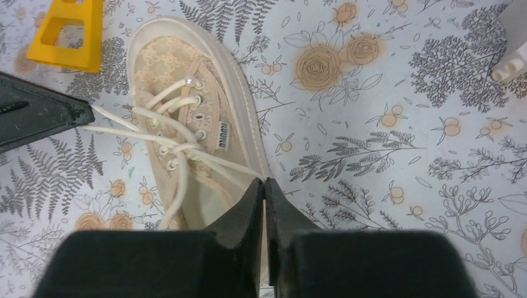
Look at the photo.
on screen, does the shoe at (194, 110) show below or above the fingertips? Above.
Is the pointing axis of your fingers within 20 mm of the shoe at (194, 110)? No.
